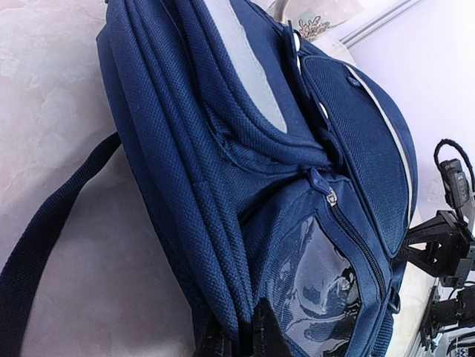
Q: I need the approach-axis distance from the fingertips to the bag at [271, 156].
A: 5 cm
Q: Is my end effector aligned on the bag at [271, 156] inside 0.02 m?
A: No
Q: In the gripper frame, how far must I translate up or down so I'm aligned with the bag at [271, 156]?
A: 4 cm up
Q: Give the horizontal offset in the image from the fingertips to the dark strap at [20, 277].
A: 11 cm left
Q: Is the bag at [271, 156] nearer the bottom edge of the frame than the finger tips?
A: No
